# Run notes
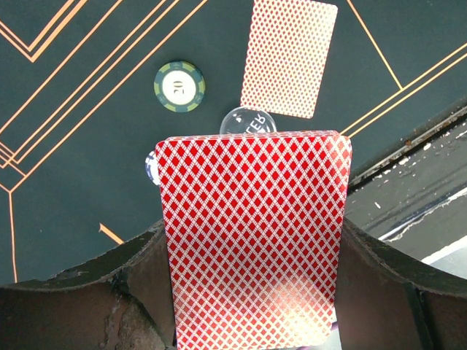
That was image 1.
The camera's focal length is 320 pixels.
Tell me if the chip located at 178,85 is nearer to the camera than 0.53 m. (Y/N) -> Y
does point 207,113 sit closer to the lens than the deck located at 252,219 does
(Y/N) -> N
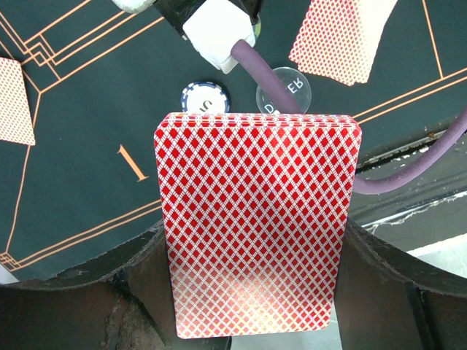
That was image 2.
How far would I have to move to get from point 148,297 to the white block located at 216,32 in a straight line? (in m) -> 0.091
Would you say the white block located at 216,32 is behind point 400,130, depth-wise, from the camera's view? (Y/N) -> N
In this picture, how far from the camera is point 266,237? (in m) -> 0.107
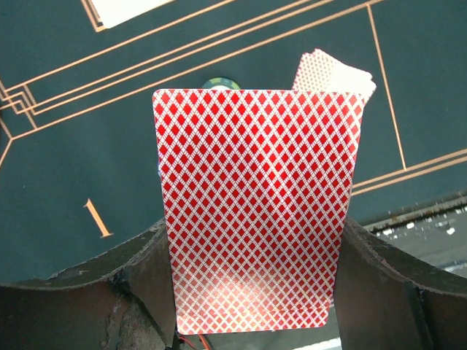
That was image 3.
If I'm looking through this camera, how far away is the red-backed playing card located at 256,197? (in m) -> 0.104
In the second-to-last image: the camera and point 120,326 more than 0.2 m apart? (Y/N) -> N
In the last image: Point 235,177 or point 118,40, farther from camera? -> point 118,40
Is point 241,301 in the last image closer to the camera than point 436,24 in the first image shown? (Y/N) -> Y
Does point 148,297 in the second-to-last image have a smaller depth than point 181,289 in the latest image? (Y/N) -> Y
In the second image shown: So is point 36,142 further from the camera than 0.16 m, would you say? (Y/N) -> Y
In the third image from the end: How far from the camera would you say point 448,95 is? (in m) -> 0.250
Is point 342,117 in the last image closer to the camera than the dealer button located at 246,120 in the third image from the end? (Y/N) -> Y
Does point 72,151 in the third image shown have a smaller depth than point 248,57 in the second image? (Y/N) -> N
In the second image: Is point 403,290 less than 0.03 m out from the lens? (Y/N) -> N
